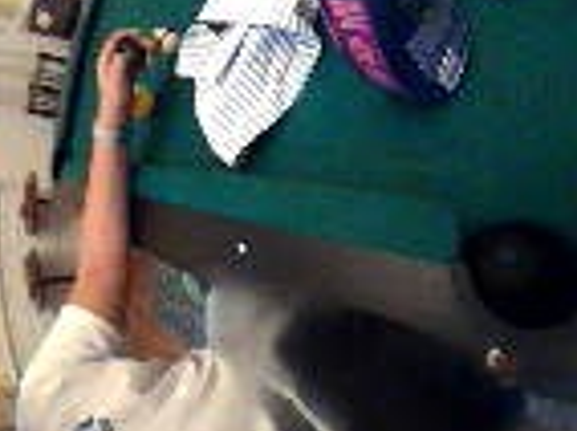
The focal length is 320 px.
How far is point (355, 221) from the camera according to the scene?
0.923 ft

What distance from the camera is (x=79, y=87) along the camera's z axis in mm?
835

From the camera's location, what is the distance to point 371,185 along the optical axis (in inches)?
12.06

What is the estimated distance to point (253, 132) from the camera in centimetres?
36.4

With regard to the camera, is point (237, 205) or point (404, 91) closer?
point (404, 91)

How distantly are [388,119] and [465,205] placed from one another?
0.11 metres

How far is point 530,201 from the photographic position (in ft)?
0.72

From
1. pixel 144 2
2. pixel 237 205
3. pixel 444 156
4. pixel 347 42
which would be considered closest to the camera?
pixel 347 42

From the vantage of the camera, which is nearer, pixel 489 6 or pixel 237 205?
pixel 489 6

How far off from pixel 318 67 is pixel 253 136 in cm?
11.1

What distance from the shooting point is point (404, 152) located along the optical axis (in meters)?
0.29

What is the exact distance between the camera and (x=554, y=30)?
195 millimetres

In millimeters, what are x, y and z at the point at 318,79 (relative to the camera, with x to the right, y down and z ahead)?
(34, -157, 342)

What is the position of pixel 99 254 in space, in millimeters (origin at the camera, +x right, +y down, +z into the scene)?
(-325, 66, 494)

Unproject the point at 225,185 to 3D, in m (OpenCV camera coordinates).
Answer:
(-0.076, -0.037, 0.378)

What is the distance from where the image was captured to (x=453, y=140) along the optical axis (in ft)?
0.85

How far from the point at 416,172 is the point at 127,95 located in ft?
1.43

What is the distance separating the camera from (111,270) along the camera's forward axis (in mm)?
500

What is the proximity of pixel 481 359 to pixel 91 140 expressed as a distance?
923 millimetres

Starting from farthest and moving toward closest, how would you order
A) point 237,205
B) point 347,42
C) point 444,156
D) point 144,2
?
point 144,2, point 237,205, point 444,156, point 347,42

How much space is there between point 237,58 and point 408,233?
0.28m

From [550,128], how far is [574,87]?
0.148ft

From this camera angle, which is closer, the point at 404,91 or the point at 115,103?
the point at 404,91
